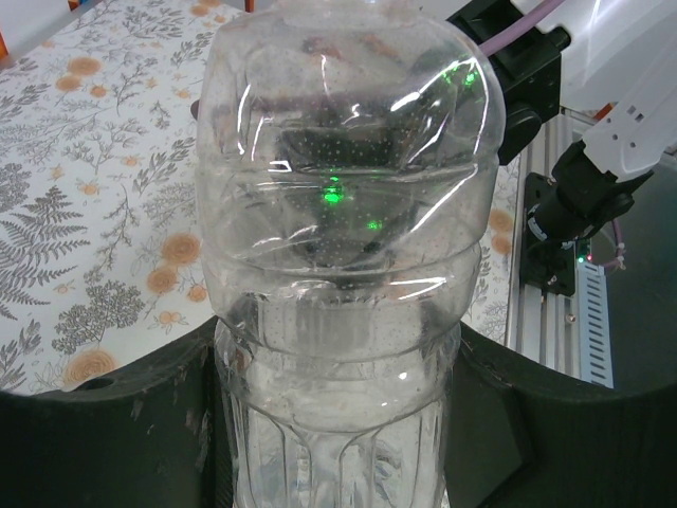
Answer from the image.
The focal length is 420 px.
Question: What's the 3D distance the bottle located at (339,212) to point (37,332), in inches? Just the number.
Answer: 16.5

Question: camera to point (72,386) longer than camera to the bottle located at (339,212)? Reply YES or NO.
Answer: YES

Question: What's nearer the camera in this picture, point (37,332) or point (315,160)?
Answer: point (315,160)

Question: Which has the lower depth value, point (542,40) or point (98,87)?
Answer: point (542,40)

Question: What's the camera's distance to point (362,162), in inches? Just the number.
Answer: 2.7

